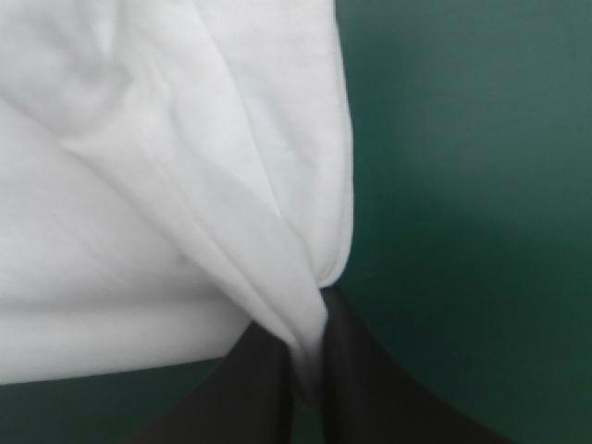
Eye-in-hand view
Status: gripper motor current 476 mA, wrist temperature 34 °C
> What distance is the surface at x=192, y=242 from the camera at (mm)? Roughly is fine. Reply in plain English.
105 mm from the camera.
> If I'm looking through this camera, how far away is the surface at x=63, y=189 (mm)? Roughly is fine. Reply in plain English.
Its depth is about 110 mm.
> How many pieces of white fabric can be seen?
There appears to be one piece of white fabric.
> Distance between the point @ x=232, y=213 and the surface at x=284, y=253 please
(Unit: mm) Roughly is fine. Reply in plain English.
It's about 15 mm.
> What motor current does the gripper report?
476 mA
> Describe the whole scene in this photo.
A piece of white fabric with soft folds fills the upper left of the view, over a plain dark green surface. Near the bottom centre, the fabric narrows to a bunched end beside blurry dark shapes that look like gripper fingers. The picture is slightly out of focus.
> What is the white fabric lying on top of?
A dark green surface
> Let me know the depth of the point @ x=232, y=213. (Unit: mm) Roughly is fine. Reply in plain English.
It's about 105 mm away.
